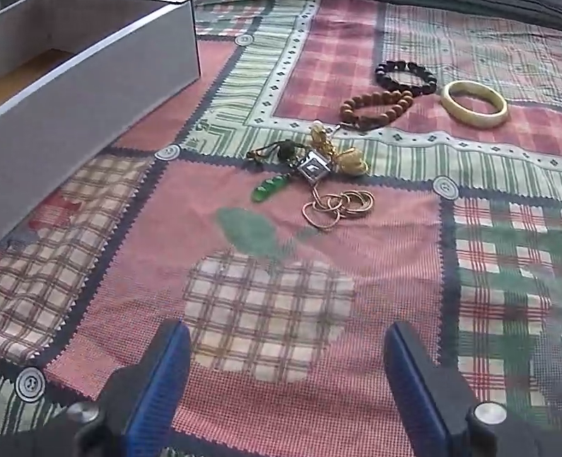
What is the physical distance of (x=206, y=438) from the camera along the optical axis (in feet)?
0.706

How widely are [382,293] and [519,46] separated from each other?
0.484 m

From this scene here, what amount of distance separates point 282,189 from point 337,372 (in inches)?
6.37

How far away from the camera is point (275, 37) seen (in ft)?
1.766

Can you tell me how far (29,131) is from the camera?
0.307 meters

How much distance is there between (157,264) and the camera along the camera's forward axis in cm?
30.3

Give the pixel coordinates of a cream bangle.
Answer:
(475, 104)

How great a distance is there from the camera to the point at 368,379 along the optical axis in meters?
0.241

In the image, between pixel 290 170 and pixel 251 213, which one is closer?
pixel 251 213

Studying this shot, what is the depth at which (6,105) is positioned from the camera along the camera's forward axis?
0.283 meters

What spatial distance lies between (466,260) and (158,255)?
0.728ft

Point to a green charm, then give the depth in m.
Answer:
[270, 189], 0.350 m

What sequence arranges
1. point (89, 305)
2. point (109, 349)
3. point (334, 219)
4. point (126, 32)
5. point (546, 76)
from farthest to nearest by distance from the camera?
point (546, 76) > point (126, 32) > point (334, 219) > point (89, 305) > point (109, 349)

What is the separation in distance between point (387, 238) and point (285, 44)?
332mm

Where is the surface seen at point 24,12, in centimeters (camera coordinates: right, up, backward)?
(-37.7, 31.1, -49.6)

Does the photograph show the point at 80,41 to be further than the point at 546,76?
Yes

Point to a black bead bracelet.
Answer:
(406,74)

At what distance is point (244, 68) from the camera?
1.598 feet

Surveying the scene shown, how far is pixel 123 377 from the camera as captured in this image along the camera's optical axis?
9.1 cm

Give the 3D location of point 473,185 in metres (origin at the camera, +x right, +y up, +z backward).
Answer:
(0.164, 0.036, -0.345)

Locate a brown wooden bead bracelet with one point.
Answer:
(377, 108)
